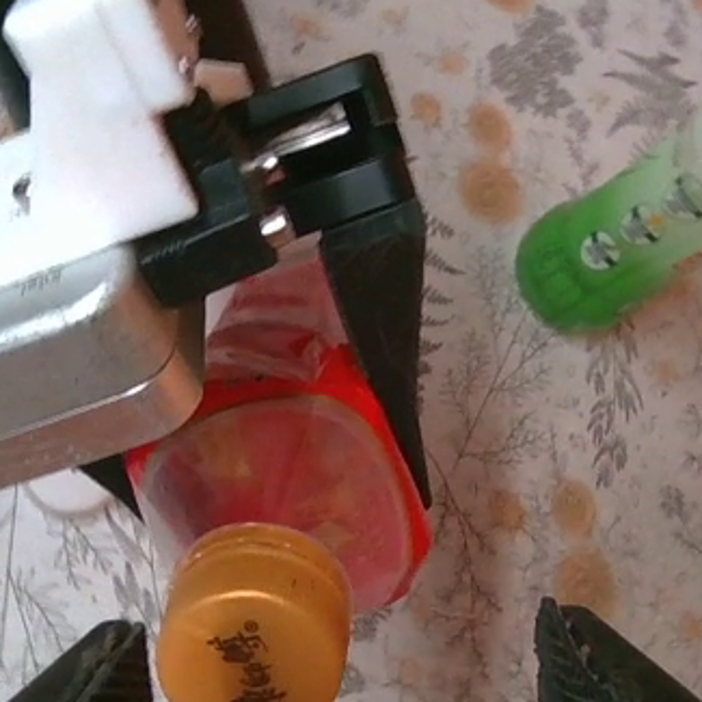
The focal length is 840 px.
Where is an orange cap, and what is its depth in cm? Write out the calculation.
Position in the image: (260, 618)
Edge pixels: (165, 615), (345, 651)
Size in the image = sqrt((345 - 165)^2 + (651 - 615)^2) = 184 px
Actual size: about 2.8 cm
Depth = focal length * actual size / size in the image = 840 * 2.8 / 184 = 12.8 cm
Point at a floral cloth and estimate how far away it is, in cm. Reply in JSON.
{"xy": [700, 474], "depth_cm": 46.0}
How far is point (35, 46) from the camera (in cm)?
9.0
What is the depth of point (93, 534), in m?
0.337
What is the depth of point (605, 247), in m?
0.387
